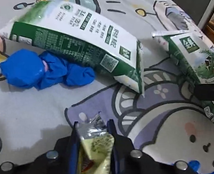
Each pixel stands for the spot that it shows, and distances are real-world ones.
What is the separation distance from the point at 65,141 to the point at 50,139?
0.121 ft

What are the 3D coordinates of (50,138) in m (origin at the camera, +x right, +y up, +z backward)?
(-0.049, -0.045, -0.120)

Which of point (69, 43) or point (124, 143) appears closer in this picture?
point (124, 143)

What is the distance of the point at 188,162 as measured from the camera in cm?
12.7

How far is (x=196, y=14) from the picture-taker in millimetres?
961

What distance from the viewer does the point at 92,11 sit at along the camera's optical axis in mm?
160

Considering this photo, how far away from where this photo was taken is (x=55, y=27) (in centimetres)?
12.6

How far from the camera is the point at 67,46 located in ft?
0.444

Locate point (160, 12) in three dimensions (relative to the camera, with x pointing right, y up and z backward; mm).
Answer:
(122, 162, -291)

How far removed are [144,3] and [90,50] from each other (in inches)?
10.12

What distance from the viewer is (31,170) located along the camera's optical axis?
0.060m

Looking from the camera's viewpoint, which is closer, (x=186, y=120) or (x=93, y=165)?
(x=93, y=165)

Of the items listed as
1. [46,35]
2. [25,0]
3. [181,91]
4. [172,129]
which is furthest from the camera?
[25,0]

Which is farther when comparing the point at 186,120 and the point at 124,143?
the point at 186,120

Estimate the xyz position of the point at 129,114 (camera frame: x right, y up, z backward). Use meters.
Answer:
(0.023, -0.027, -0.149)

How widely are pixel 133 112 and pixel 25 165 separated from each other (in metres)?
0.112

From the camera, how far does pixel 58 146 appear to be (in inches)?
3.37

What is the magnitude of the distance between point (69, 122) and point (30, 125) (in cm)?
3.7

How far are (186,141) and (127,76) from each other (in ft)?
0.324

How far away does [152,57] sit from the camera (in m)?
0.202

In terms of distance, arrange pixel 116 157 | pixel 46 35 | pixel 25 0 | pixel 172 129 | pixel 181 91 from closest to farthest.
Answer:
pixel 116 157 < pixel 46 35 < pixel 172 129 < pixel 181 91 < pixel 25 0

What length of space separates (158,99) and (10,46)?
7.97 inches

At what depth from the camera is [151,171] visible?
2.50 inches
